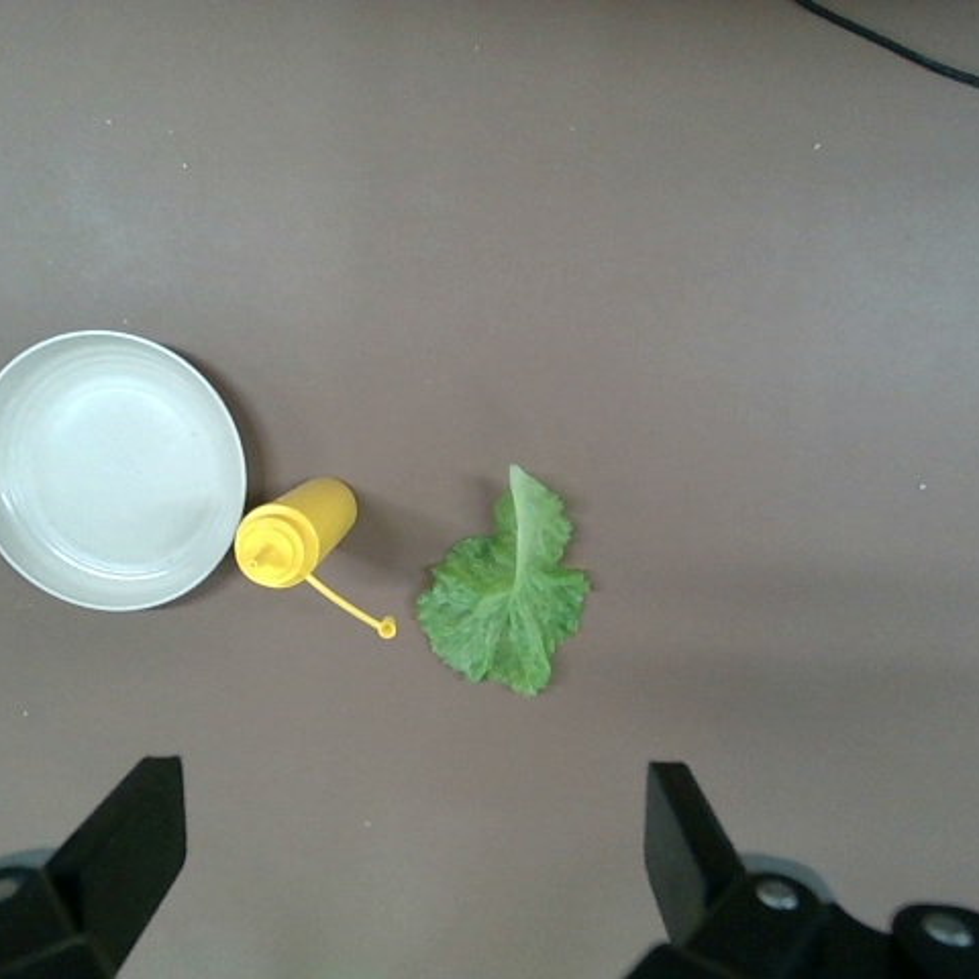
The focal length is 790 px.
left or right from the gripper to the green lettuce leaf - right
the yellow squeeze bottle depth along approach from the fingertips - 10.4 inches
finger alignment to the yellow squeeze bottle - left 3.4 inches; up 0.2 inches
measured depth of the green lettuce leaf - 22.1 inches
